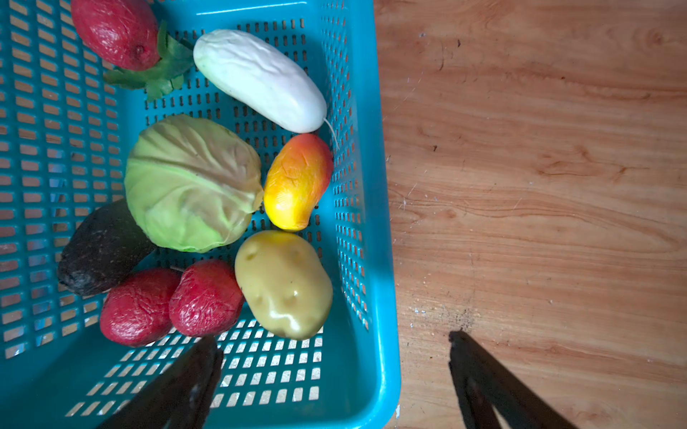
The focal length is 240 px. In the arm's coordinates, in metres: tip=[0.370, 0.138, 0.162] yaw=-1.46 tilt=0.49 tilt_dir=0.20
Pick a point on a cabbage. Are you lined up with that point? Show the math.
Cabbage: pixel (191, 179)
Where the gripper would land: (339, 270)
Gap right in the picture ≈ -0.095 m
Gap up in the picture ≈ 0.069 m
Picture right, in the arm's axes = (cos(yaw), sin(yaw)) = (cos(-1.46), sin(-1.46)) = (0.111, -0.994)
Picture up, in the arm's axes = (-sin(yaw), cos(yaw)) = (0.994, 0.111)
Move = gap right × picture right + gap up × picture up = -0.095 × (0.111, -0.994) + 0.069 × (0.994, 0.111) = (0.058, 0.102) m
Target = tip + move = (0.370, 0.138) + (0.058, 0.102) = (0.428, 0.240) m
Length of the move = √(0.058² + 0.102²) = 0.117 m
Lined up (within 0.02 m)? 0.117 ≥ 0.02, so no
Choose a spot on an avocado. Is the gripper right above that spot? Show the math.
Avocado: pixel (108, 246)
Where the gripper would land: (339, 270)
Gap right in the picture ≈ -0.173 m
Gap up in the picture ≈ 0.025 m
Picture right, in the arm's axes = (cos(yaw), sin(yaw)) = (cos(-1.46), sin(-1.46)) = (0.111, -0.994)
Picture up, in the arm's axes = (-sin(yaw), cos(yaw)) = (0.994, 0.111)
Move = gap right × picture right + gap up × picture up = -0.173 × (0.111, -0.994) + 0.025 × (0.994, 0.111) = (0.006, 0.175) m
Target = tip + move = (0.370, 0.138) + (0.006, 0.175) = (0.376, 0.313) m
Length of the move = √(0.006² + 0.175²) = 0.175 m
Lined up (within 0.02 m)? 0.175 ≥ 0.02, so no
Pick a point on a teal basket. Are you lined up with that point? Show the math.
Teal basket: pixel (327, 380)
Where the gripper would land: (339, 270)
Gap right in the picture ≈ -0.006 m
Gap up in the picture ≈ -0.058 m
Picture right, in the arm's axes = (cos(yaw), sin(yaw)) = (cos(-1.46), sin(-1.46)) = (0.111, -0.994)
Picture up, in the arm's axes = (-sin(yaw), cos(yaw)) = (0.994, 0.111)
Move = gap right × picture right + gap up × picture up = -0.006 × (0.111, -0.994) + (-0.058) × (0.994, 0.111) = (-0.058, 0.000) m
Target = tip + move = (0.370, 0.138) + (-0.058, 0.000) = (0.312, 0.138) m
Length of the move = √((-0.058)² + 0.000²) = 0.058 m
Lined up (within 0.02 m)? 0.058 ≥ 0.02, so no
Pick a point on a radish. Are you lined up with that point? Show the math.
Radish: pixel (239, 63)
Where the gripper would land: (339, 270)
Gap right in the picture ≈ -0.077 m
Gap up in the picture ≈ 0.158 m
Picture right, in the arm's axes = (cos(yaw), sin(yaw)) = (cos(-1.46), sin(-1.46)) = (0.111, -0.994)
Picture up, in the arm's axes = (-sin(yaw), cos(yaw)) = (0.994, 0.111)
Move = gap right × picture right + gap up × picture up = -0.077 × (0.111, -0.994) + 0.158 × (0.994, 0.111) = (0.149, 0.094) m
Target = tip + move = (0.370, 0.138) + (0.149, 0.094) = (0.519, 0.232) m
Length of the move = √(0.149² + 0.094²) = 0.176 m
Lined up (within 0.02 m)? 0.176 ≥ 0.02, so no
